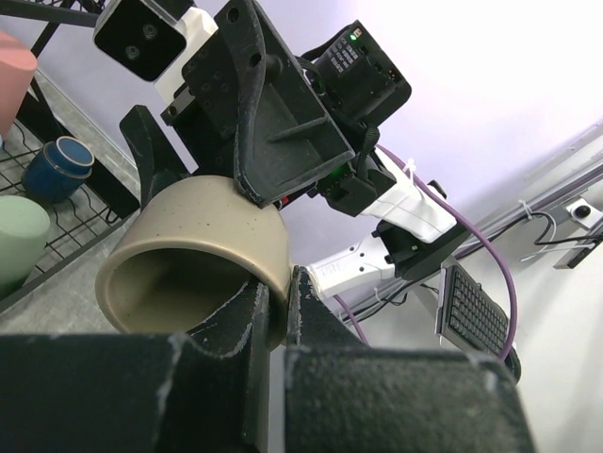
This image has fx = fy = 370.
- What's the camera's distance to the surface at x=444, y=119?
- 73.9 cm.
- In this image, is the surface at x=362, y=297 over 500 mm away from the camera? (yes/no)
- Yes.
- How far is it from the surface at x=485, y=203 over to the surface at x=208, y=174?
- 74.5 cm.
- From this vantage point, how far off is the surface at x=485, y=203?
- 80.6 cm.
